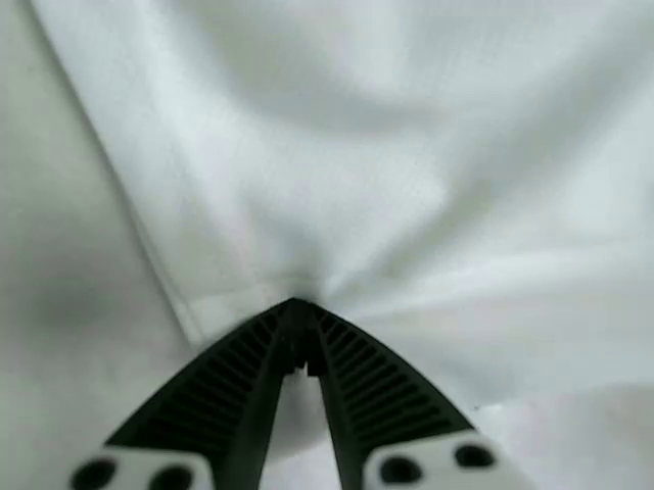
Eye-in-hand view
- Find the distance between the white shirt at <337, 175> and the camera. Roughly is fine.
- The camera is 12 cm from the white shirt at <337, 175>.
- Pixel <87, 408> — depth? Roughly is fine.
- It's about 13 cm away.
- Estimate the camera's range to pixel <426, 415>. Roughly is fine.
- Maybe 9 cm.
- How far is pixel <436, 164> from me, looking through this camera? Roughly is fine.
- Its depth is about 12 cm.
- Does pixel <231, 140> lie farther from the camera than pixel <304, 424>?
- No.
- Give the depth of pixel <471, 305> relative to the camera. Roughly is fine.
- 13 cm, roughly.
